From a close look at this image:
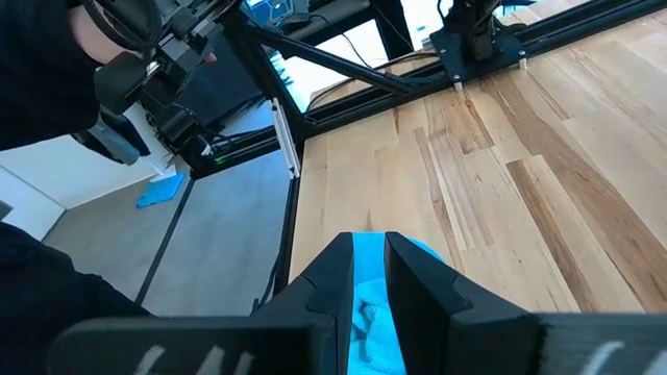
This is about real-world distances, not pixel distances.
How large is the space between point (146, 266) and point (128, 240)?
473 millimetres

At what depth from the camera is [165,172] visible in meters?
3.095

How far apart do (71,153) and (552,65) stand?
3708 mm

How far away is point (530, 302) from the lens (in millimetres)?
326

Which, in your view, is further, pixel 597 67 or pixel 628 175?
pixel 597 67

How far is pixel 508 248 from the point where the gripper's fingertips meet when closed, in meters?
0.320

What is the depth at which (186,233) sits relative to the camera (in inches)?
88.69

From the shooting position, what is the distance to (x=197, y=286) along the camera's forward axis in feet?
6.064

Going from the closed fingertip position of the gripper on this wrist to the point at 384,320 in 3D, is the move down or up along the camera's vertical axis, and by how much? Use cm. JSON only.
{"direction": "down", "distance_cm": 11.5}

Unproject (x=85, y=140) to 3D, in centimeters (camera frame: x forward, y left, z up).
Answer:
(246.4, 186.7, 35.9)

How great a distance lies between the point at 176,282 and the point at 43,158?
220.4cm

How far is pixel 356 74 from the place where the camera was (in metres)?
0.610

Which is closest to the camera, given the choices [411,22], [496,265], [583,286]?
[583,286]

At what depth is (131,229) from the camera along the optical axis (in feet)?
8.605

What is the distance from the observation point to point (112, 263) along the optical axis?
241.0cm

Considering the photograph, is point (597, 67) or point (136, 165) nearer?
point (597, 67)

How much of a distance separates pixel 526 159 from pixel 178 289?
6.450 feet

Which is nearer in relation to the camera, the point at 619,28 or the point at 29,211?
the point at 619,28

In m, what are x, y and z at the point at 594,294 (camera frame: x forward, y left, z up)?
(0.309, -0.236, -0.097)

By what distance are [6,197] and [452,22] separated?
409.1 centimetres

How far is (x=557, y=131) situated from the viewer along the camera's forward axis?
451 millimetres

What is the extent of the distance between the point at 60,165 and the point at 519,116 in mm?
3854

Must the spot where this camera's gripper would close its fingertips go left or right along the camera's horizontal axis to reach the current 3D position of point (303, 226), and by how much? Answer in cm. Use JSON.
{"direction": "left", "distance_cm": 6.6}

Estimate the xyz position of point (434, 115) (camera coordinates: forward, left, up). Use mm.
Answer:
(584, -164, 128)

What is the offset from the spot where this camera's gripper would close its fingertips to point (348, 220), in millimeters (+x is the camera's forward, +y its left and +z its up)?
(390, -3, -28)

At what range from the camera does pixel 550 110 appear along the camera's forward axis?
48.0 centimetres

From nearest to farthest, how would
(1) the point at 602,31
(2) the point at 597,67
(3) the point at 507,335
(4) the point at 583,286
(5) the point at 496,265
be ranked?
1. (3) the point at 507,335
2. (4) the point at 583,286
3. (5) the point at 496,265
4. (2) the point at 597,67
5. (1) the point at 602,31
